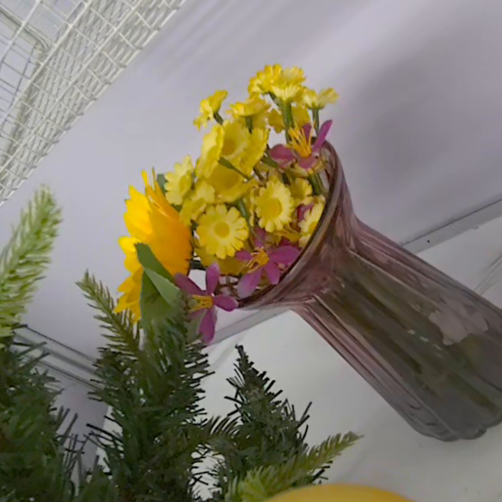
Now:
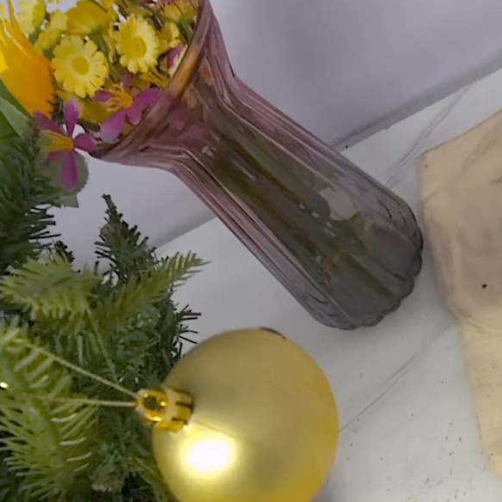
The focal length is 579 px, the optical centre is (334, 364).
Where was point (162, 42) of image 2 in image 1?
[296, 200]
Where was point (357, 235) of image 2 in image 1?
[465, 356]
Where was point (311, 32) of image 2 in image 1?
[400, 141]
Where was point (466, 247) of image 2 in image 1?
out of view
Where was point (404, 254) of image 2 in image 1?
out of view
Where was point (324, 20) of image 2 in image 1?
[414, 130]
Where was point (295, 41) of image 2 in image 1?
[383, 150]
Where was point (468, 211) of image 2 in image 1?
out of view
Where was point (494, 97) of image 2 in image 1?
out of view
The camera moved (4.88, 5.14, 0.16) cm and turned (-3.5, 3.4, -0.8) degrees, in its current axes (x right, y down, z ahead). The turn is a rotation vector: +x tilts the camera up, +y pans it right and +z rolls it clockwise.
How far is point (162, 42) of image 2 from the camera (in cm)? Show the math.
Same point in image 1: (296, 200)
Lens distortion: small, but non-square pixels can throw off triangulation
Depth by eye ≈ 27.9 cm
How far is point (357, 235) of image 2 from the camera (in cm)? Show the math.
Same point in image 1: (465, 356)
Lens distortion: small, but non-square pixels can throw off triangulation
Depth by eye ≈ 37.9 cm
